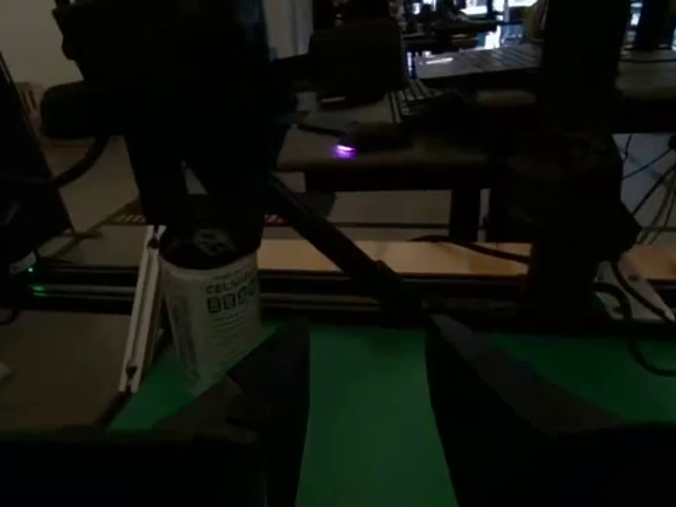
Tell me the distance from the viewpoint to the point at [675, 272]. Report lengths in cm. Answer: 48.3 centimetres or so.
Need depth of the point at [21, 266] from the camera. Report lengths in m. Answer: Close to 0.505 metres.
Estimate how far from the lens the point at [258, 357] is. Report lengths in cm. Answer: Roughly 8.0 centimetres.
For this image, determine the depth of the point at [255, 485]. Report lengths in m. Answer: Depth: 0.052 metres.
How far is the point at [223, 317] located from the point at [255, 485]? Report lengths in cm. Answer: ~25.8 centimetres
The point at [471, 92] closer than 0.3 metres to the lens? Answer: no
